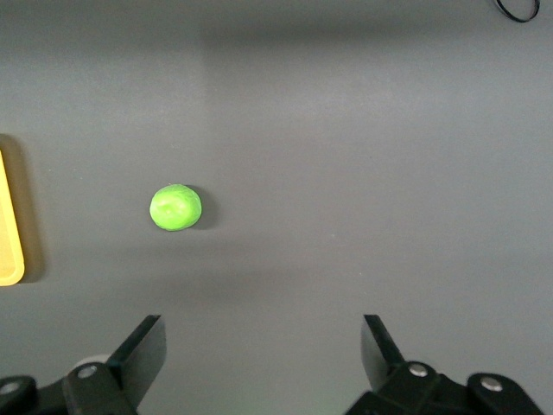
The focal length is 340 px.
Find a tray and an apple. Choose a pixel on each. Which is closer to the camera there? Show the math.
Tray: pixel (9, 252), depth ≈ 59.1 cm
Apple: pixel (176, 208), depth ≈ 51.0 cm
Compare the depths: 51.0 < 59.1
Closer to the camera: apple
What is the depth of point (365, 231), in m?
0.579
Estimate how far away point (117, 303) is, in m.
0.614
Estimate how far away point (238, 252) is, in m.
0.590
